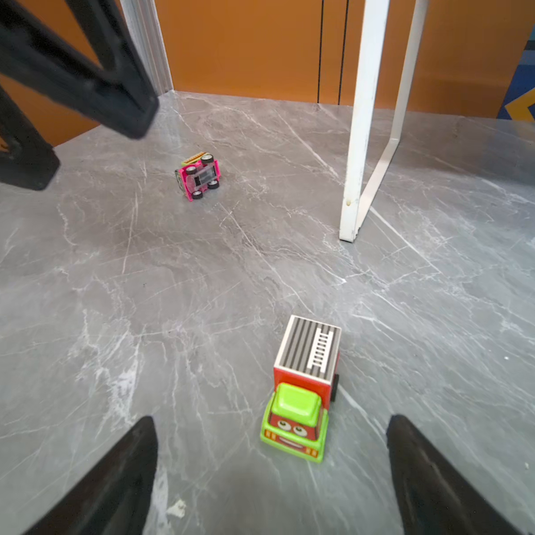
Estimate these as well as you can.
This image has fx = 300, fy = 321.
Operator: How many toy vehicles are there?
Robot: Two toy vehicles
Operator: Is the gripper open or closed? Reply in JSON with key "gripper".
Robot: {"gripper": "open"}
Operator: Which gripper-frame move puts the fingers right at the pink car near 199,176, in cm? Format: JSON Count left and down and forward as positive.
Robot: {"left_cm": 6.9, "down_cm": -2.1, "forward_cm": 24.0}
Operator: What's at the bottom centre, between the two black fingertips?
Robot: A red and green toy truck
